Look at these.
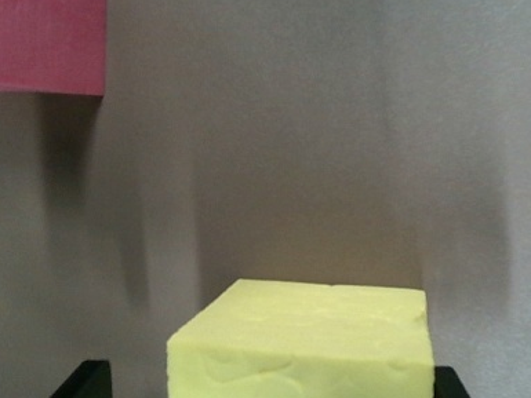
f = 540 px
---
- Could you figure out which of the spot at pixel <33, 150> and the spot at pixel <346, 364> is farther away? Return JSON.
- {"result": "spot at pixel <33, 150>"}
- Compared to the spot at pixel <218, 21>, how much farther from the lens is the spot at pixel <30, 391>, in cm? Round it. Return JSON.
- {"result_cm": 4}
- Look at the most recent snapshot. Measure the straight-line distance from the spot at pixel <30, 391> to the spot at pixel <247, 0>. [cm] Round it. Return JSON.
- {"result_cm": 17}
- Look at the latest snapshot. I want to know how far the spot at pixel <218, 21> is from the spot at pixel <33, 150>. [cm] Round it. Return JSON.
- {"result_cm": 8}
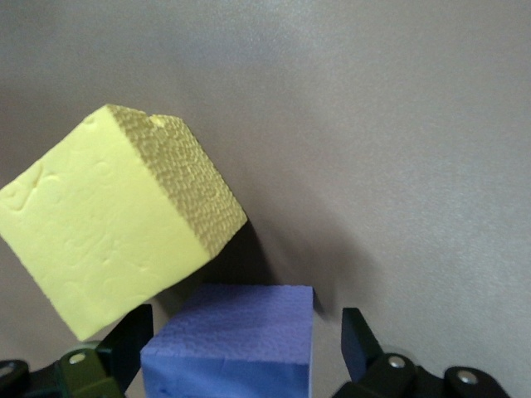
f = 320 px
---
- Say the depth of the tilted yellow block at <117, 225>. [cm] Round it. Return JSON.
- {"result_cm": 10}
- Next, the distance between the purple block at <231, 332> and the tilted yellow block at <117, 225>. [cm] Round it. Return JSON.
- {"result_cm": 6}
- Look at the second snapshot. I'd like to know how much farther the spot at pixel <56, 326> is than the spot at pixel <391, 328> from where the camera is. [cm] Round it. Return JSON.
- {"result_cm": 3}
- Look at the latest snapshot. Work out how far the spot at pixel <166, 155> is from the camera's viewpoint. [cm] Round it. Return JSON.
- {"result_cm": 11}
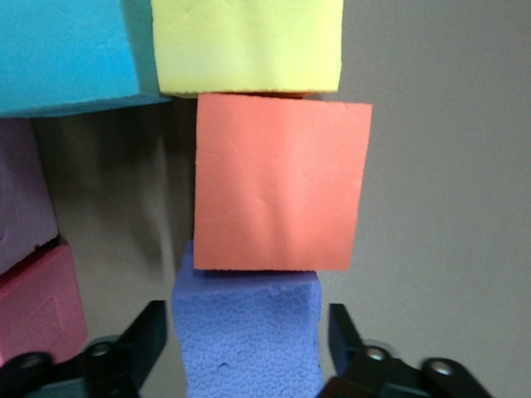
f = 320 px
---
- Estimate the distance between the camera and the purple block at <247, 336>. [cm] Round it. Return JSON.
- {"result_cm": 13}
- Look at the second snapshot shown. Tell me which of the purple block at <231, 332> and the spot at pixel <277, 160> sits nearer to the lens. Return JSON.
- {"result": "purple block at <231, 332>"}
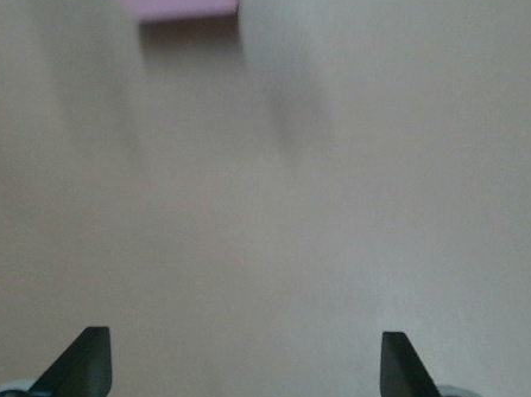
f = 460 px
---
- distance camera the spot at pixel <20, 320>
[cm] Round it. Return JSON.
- {"result_cm": 32}
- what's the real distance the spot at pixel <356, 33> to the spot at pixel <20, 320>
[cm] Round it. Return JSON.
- {"result_cm": 29}
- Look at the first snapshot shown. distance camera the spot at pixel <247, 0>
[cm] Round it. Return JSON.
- {"result_cm": 17}
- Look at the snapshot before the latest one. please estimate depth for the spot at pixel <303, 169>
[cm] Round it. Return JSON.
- {"result_cm": 11}
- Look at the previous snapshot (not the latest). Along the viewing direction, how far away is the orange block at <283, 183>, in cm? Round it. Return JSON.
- {"result_cm": 11}
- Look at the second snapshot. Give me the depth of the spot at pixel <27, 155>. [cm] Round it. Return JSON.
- {"result_cm": 17}
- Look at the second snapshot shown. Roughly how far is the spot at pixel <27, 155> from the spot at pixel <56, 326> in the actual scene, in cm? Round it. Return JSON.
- {"result_cm": 10}
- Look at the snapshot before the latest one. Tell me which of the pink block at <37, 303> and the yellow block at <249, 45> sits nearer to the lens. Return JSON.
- {"result": "yellow block"}
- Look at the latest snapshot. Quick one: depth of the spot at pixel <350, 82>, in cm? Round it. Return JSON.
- {"result_cm": 28}
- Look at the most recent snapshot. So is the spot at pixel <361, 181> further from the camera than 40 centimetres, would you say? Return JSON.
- {"result": false}
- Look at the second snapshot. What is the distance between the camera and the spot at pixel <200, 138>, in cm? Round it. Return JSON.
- {"result_cm": 15}
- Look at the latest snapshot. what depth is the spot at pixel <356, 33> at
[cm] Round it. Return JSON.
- {"result_cm": 28}
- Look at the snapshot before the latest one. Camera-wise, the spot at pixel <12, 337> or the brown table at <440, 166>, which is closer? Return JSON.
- {"result": "spot at pixel <12, 337>"}
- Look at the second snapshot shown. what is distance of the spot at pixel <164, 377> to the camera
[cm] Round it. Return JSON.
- {"result_cm": 11}
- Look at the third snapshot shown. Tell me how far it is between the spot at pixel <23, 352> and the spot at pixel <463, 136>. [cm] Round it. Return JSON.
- {"result_cm": 23}
